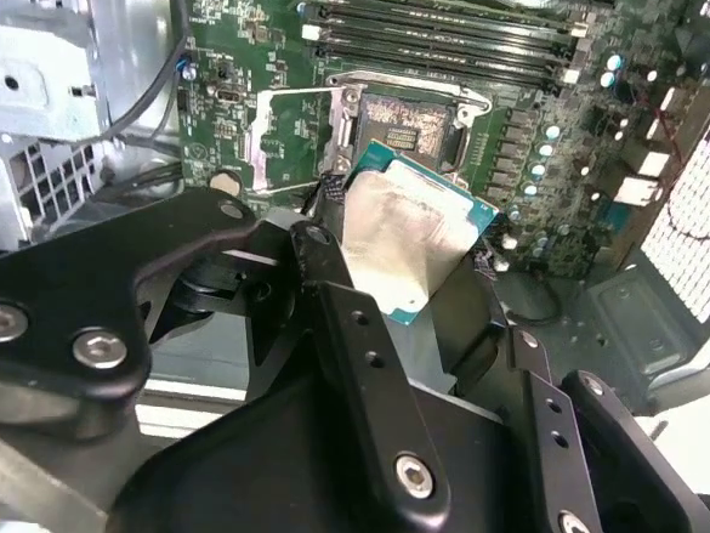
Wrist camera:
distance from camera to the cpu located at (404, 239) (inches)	5.8
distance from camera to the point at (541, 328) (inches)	12.6
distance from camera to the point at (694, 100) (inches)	10.7
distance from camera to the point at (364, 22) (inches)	10.6
